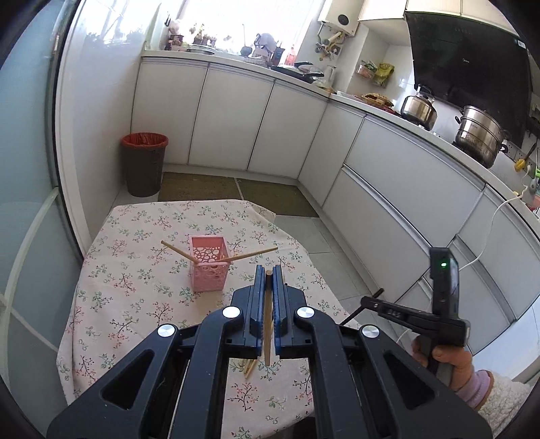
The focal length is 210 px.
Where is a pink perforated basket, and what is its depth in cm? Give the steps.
Location: (209, 267)
Edges: (190, 264), (231, 262)
Size in the image = √((231 - 190)² + (264 - 262)²) = 41 px
Physical size ≈ 7.4 cm
Depth = focal length × physical size / size in the image = 210 × 7.4 / 41 = 37.9 cm
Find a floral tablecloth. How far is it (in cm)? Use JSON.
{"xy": [135, 286], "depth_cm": 35.2}
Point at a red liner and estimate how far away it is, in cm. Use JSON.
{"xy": [145, 139], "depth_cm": 94.8}
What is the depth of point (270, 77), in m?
1.00
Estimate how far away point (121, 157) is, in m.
0.89
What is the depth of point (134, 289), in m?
0.35
